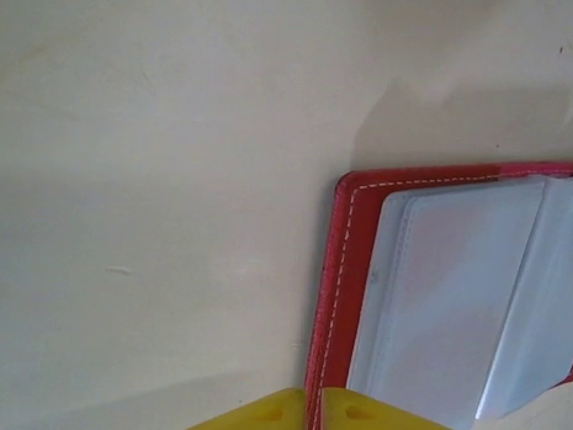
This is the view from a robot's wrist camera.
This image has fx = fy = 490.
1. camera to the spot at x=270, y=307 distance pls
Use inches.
4.4
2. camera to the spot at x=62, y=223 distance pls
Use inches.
3.2
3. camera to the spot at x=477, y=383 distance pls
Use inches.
6.4
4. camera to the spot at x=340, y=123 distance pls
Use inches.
4.1
